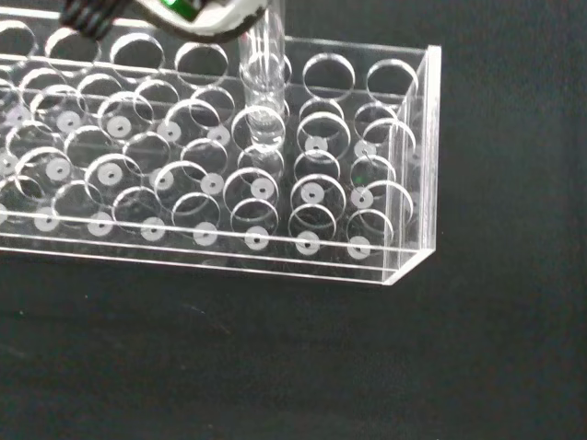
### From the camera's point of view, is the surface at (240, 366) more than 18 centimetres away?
Yes.

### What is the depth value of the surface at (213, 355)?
25.1 centimetres.

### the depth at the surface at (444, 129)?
28.7 centimetres.

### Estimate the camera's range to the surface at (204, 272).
26.1 centimetres.

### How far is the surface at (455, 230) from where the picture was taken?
27.2 centimetres.

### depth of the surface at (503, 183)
28.0 centimetres.

